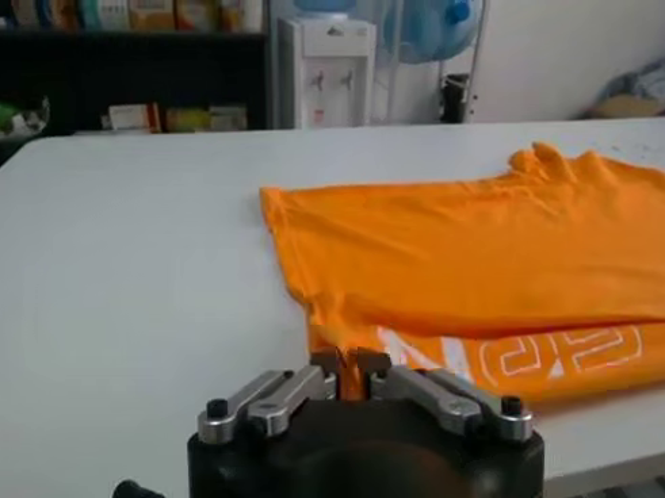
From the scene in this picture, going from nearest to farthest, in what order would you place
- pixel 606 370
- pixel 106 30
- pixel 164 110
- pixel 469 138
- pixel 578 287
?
pixel 606 370 < pixel 578 287 < pixel 469 138 < pixel 106 30 < pixel 164 110

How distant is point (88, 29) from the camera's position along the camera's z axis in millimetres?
1531

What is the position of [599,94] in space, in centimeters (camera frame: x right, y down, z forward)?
(141.2, -81.9, 235.2)

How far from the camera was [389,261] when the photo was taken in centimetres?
38.2

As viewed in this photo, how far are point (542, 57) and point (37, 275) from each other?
7.872 feet

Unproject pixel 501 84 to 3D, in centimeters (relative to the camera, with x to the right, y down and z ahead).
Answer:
(83.0, -80.5, 218.5)

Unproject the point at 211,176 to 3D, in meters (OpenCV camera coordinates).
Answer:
(-0.146, -0.087, 0.539)

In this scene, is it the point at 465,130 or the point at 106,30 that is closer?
the point at 465,130

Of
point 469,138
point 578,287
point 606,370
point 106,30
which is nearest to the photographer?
point 606,370

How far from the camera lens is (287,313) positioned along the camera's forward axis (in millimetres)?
323

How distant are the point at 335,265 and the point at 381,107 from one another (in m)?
1.83

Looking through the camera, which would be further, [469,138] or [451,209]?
[469,138]

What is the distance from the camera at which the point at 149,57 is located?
1.71 m

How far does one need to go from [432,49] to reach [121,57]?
3.850 feet

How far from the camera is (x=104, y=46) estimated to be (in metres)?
1.66

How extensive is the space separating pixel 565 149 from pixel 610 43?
2.04 m

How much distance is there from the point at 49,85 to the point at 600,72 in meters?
2.55

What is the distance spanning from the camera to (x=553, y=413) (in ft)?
0.83

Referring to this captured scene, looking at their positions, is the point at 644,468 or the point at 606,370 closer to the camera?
the point at 644,468

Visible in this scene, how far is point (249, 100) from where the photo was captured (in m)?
1.88

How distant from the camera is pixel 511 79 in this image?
218.0 cm

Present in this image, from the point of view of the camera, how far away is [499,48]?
2.08 m

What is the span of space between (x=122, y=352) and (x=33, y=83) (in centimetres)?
183.9
